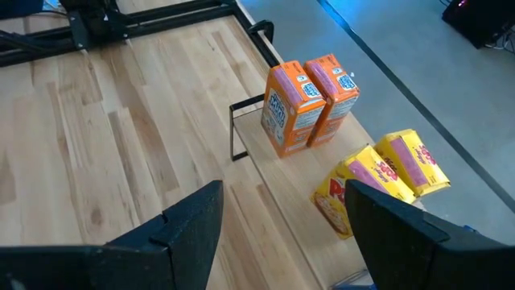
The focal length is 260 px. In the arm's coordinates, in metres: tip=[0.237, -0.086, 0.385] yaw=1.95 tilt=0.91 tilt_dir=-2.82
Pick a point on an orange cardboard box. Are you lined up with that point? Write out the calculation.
Orange cardboard box: pixel (294, 105)
Going straight down, the gripper lands at: (250, 275)
Error right in the picture ~ 0.035 m
Error up in the picture ~ 0.154 m
Picture right, in the arm's axes = (cos(yaw), sin(yaw)) = (cos(1.95), sin(1.95)) = (-0.370, 0.929)
Picture up, in the arm's axes = (-sin(yaw), cos(yaw)) = (-0.929, -0.370)
Move = error right * picture right + error up * picture up = 0.035 * (-0.370, 0.929) + 0.154 * (-0.929, -0.370) = (-0.156, -0.024) m
New position = tip + move = (0.237, -0.086) + (-0.156, -0.024) = (0.081, -0.110) m
Distance to move = sqrt((-0.156)**2 + (-0.024)**2) = 0.158 m
Lined up (within 0.02 m)? 0.158 >= 0.02, so no
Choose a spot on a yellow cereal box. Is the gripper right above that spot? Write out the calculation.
Yellow cereal box: pixel (401, 149)
Going straight down, the gripper lands at: (250, 275)
Error right in the picture ~ 0.149 m
Error up in the picture ~ 0.101 m
Picture right, in the arm's axes = (cos(yaw), sin(yaw)) = (cos(1.95), sin(1.95)) = (-0.370, 0.929)
Picture up, in the arm's axes = (-sin(yaw), cos(yaw)) = (-0.929, -0.370)
Move = error right * picture right + error up * picture up = 0.149 * (-0.370, 0.929) + 0.101 * (-0.929, -0.370) = (-0.149, 0.101) m
New position = tip + move = (0.237, -0.086) + (-0.149, 0.101) = (0.088, 0.015) m
Distance to move = sqrt((-0.149)**2 + 0.101**2) = 0.180 m
Lined up (within 0.02 m)? 0.180 >= 0.02, so no
